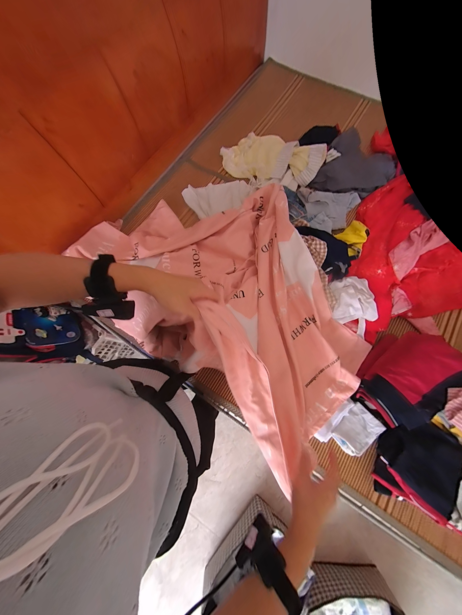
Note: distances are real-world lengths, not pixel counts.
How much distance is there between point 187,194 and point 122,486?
1046mm

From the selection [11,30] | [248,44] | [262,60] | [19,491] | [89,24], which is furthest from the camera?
[262,60]

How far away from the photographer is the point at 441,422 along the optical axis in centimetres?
63.2

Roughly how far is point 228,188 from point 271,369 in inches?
33.53

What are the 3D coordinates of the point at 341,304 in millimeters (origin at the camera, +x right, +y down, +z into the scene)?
(431, -11, 771)

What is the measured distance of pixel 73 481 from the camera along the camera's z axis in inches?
6.25

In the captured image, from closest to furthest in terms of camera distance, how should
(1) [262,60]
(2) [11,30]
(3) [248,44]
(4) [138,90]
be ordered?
(2) [11,30] < (4) [138,90] < (3) [248,44] < (1) [262,60]

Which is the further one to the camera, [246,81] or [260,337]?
[246,81]

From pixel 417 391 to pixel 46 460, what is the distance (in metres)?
0.832

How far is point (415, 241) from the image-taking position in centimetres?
79.1

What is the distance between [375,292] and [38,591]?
3.233ft

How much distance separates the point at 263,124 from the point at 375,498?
5.502 ft

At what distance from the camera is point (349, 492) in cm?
65.6

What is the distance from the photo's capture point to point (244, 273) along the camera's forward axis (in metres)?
0.826

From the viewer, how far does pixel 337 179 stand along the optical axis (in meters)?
0.923

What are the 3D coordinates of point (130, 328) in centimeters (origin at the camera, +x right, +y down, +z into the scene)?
(-35.9, 7.5, 70.7)

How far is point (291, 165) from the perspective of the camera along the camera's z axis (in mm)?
927

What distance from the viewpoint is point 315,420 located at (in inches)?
26.49

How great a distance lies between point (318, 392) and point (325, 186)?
927mm

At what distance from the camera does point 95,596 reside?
0.424 feet

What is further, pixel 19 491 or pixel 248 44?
pixel 248 44

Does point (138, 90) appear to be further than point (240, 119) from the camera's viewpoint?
No

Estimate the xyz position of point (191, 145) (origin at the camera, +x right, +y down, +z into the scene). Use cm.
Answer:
(-20.4, -83.4, 102.2)
